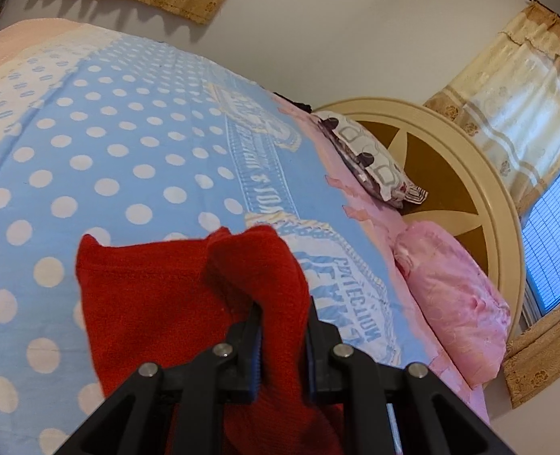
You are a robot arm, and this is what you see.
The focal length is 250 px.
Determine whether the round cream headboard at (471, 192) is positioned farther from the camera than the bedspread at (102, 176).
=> yep
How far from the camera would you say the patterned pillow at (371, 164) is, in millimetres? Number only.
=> 787
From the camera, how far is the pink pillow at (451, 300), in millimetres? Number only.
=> 455
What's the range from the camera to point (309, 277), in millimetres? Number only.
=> 306
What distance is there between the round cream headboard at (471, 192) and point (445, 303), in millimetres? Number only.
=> 545
